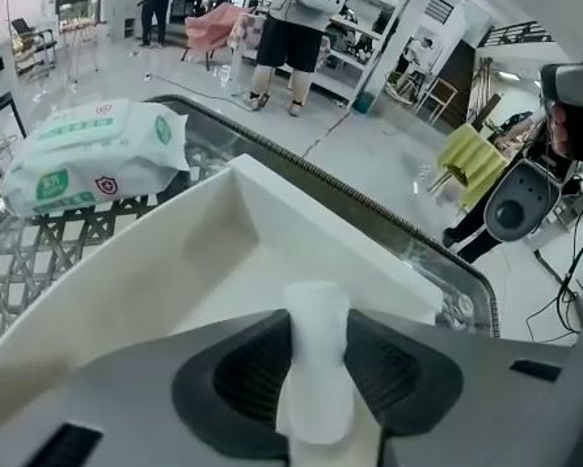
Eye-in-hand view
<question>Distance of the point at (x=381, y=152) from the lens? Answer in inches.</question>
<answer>70.9 inches.</answer>
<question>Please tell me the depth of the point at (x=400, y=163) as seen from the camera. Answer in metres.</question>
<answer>1.801 metres.</answer>
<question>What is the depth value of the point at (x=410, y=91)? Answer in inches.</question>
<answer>115.9 inches.</answer>
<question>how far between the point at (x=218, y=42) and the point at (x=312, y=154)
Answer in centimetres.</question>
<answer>201.8 centimetres.</answer>
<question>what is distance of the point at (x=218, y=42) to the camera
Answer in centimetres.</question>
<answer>173.1 centimetres.</answer>
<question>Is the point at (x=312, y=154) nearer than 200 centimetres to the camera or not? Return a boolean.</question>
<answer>True</answer>
